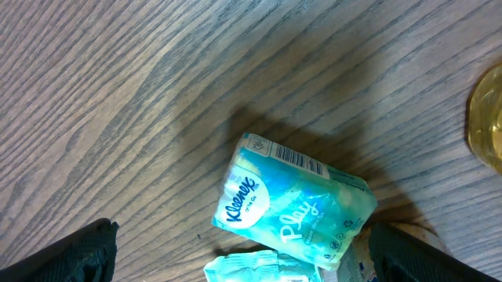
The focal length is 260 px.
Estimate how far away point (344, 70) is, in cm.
12.5
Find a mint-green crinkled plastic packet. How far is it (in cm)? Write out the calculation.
Location: (295, 204)
Endpoints: (225, 176), (359, 229)
Size in pixels = √((359 - 225)² + (229 - 176)²) = 144 px
Physical size ≈ 7.4 cm
Depth = focal length × physical size / size in pixels = 260 × 7.4 / 144 = 13.4 cm
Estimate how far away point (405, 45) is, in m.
0.117
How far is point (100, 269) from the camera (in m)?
0.086
